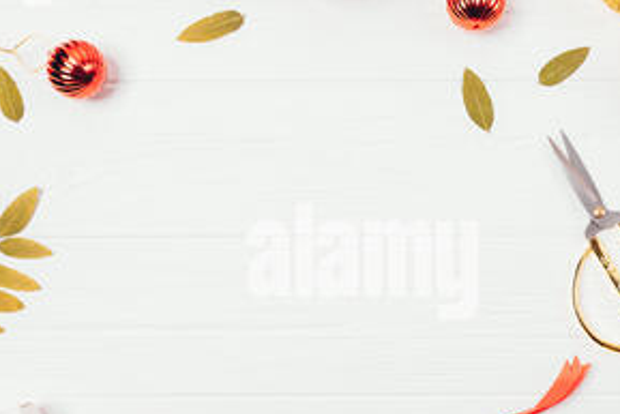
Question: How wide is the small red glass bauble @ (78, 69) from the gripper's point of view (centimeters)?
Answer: 3.2 cm

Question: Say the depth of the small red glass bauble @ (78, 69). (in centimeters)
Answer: 65.8 cm

